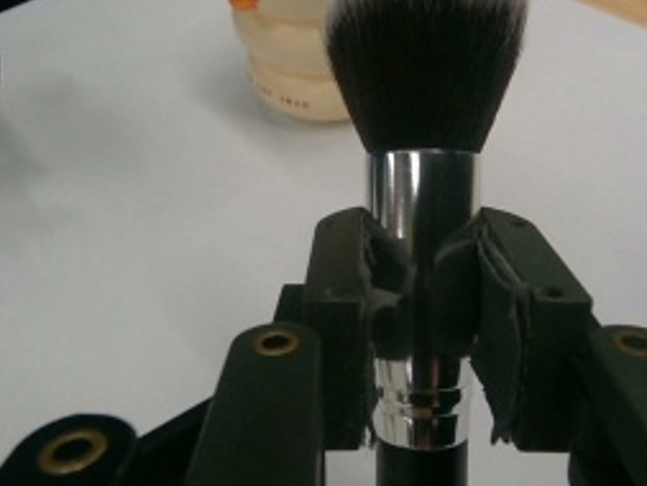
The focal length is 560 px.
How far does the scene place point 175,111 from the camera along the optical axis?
13.84 inches

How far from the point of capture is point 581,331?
2.76 inches

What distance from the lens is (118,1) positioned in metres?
0.445

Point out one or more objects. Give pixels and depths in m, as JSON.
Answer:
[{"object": "brush", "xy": [423, 42], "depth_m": 0.086}]

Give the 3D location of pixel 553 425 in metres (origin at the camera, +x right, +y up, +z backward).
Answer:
(0.031, -0.025, -0.073)

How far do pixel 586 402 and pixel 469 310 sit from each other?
0.025 metres

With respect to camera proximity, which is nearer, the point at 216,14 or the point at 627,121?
the point at 627,121

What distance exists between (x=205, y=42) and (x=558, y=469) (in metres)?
0.340

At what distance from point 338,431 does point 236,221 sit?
22.1cm

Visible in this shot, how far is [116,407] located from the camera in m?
0.238

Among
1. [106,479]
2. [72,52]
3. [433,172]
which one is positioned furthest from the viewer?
[72,52]

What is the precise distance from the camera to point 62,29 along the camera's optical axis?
0.429 metres

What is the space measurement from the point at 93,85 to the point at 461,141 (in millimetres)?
350

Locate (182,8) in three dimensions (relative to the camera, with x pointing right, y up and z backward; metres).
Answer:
(-0.105, 0.177, -0.425)

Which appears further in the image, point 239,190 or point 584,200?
point 239,190

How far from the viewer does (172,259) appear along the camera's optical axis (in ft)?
0.920

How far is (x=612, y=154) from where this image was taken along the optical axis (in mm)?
272

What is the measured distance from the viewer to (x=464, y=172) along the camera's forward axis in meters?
0.091
